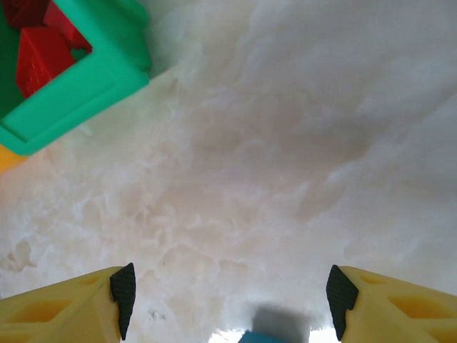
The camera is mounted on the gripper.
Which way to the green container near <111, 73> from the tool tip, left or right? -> left
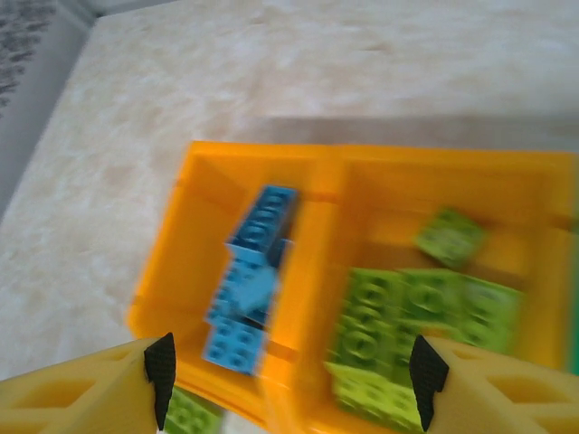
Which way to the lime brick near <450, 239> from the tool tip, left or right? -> right
